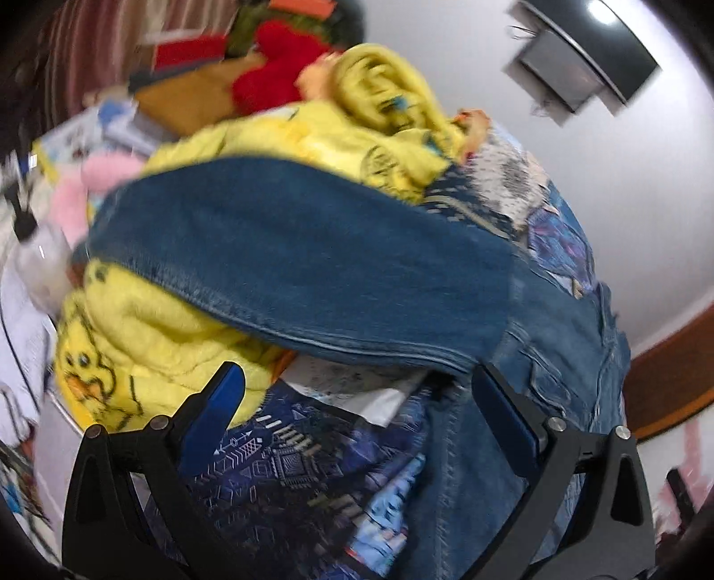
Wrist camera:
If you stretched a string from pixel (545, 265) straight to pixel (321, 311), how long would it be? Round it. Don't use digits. forty-six centimetres
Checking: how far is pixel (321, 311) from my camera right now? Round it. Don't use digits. nineteen centimetres
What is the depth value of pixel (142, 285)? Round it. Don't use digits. fourteen centimetres
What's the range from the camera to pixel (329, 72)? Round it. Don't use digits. thirty centimetres
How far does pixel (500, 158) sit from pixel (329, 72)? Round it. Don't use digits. thirty-eight centimetres
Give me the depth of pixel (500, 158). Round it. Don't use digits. forty-seven centimetres
